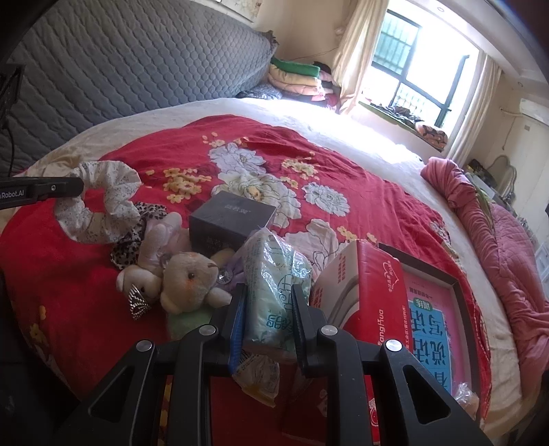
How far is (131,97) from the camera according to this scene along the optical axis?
499mm

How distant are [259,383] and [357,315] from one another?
0.096 meters

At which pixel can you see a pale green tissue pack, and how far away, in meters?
(275, 285), 0.110 meters

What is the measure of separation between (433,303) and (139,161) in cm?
59.0

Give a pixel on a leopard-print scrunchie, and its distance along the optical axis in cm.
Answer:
(137, 237), 21.3 cm

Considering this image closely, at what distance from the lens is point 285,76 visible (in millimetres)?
1462

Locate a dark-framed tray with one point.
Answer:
(453, 285)

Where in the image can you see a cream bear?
(189,281)

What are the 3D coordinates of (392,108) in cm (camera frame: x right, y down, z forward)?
(186.5, -192.9, 242.3)

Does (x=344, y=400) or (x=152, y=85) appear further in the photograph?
(x=152, y=85)

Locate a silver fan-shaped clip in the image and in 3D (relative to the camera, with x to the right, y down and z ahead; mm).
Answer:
[139, 302], at (-114, 59, 152)

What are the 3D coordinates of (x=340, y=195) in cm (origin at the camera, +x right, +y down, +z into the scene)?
(15.6, -8.8, 44.7)

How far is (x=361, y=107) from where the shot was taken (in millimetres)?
2227

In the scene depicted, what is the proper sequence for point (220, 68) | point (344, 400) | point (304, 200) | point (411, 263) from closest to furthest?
point (344, 400) → point (411, 263) → point (304, 200) → point (220, 68)

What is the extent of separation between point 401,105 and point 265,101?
9.415 ft

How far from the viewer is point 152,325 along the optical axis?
0.162 m

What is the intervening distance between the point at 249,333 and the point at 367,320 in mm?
88

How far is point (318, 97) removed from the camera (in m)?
1.570

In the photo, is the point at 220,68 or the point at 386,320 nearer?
the point at 386,320

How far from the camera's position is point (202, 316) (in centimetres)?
15.4

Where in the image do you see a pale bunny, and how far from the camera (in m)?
(154, 240), 0.171 m

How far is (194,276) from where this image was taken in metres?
0.155

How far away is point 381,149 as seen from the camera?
100.6 cm
